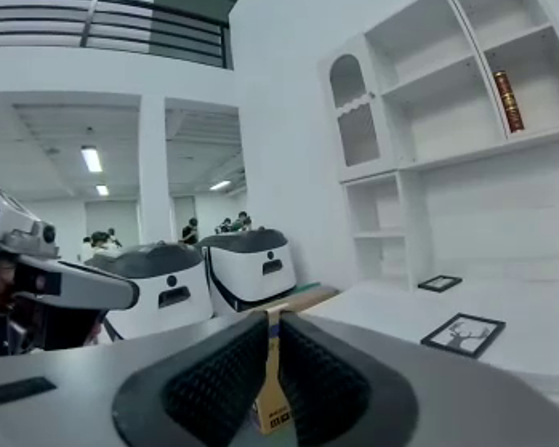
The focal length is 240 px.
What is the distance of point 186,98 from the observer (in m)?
1.989

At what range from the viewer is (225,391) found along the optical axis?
0.275 ft

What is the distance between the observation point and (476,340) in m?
0.500

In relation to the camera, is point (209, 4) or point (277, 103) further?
point (209, 4)

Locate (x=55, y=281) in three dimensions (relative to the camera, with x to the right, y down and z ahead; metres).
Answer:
(-0.181, 0.053, 0.154)

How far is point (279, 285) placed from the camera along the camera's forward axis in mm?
1570

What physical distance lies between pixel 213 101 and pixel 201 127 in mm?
945

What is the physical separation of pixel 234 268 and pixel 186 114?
1900 mm

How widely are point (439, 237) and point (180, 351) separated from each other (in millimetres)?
1207

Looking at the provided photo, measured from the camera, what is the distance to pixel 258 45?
189.8 cm

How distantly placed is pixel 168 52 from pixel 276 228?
2.290m

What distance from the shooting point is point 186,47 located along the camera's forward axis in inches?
86.96

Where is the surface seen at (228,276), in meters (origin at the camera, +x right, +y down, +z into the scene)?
(-0.308, 0.324, 1.450)

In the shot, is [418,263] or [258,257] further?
[258,257]

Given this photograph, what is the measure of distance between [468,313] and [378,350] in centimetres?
83.2

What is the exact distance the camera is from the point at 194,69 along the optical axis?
6.607 feet

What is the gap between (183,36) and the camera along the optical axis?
214.6cm

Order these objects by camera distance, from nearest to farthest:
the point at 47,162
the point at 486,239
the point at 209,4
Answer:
the point at 486,239, the point at 209,4, the point at 47,162

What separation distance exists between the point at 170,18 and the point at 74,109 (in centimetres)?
156.4

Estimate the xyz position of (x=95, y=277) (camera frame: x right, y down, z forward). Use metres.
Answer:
(-0.151, 0.049, 0.172)

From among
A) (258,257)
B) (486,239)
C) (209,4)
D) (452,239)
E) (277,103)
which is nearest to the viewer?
(486,239)

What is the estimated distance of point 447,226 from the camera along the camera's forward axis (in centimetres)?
97.3

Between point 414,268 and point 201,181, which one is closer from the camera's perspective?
point 414,268
